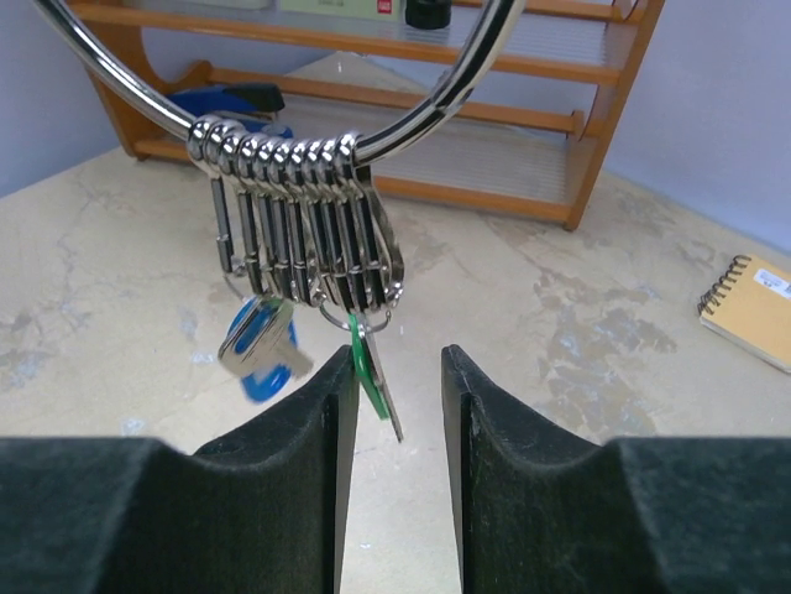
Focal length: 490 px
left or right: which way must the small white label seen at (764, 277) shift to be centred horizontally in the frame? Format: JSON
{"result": "left"}

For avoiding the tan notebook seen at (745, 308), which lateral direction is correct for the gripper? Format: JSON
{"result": "left"}

